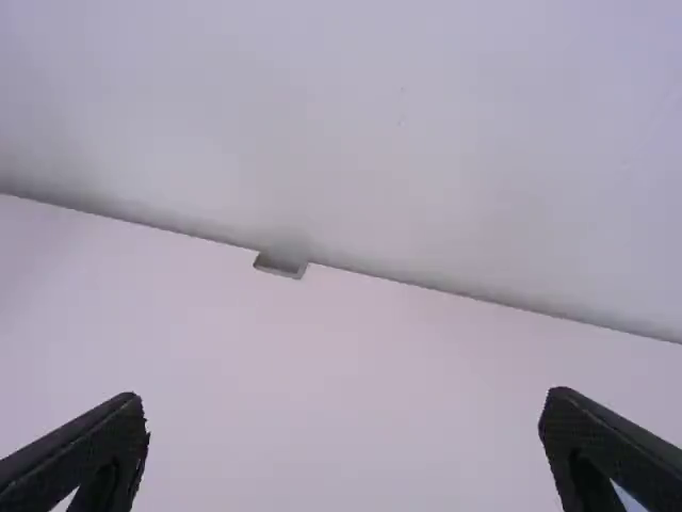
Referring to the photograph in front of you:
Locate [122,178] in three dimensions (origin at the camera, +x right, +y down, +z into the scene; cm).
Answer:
(-29.2, -10.9, 55.0)

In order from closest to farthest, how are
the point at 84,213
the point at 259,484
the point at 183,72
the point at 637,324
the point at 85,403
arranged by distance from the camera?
the point at 259,484 → the point at 85,403 → the point at 183,72 → the point at 637,324 → the point at 84,213

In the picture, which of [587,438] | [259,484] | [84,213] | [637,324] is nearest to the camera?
[587,438]

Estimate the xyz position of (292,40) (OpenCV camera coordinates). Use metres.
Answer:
(-0.045, -0.198, 0.372)

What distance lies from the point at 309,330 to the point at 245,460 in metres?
0.149

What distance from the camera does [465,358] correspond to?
0.453 m

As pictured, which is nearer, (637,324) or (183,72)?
(183,72)

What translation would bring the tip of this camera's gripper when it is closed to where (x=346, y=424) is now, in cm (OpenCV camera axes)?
(0.4, 11.9, 30.0)

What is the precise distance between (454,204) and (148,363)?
360mm

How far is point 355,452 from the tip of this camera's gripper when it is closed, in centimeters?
31.5

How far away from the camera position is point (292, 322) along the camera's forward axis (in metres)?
0.473

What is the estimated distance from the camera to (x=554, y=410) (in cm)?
9.0

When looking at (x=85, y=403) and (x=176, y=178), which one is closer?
(x=85, y=403)

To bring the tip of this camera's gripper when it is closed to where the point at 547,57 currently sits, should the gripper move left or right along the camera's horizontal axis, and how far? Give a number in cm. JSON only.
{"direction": "right", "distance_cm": 16.2}

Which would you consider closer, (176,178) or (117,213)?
(176,178)

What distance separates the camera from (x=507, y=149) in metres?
0.392

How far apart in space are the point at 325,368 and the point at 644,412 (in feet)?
1.077

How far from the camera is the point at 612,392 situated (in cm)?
43.5

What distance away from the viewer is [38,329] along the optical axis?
44.4cm

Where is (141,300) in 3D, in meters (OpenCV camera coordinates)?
(-0.232, 0.045, 0.480)

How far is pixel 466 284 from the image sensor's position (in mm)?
527

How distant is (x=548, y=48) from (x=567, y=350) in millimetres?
318

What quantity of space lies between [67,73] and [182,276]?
25.8 cm

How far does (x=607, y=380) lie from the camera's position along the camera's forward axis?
1.460 feet

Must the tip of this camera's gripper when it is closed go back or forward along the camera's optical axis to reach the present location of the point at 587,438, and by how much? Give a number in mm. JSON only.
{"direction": "back", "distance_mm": 17}

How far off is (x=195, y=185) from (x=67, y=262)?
0.601ft

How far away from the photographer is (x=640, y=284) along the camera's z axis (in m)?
0.461
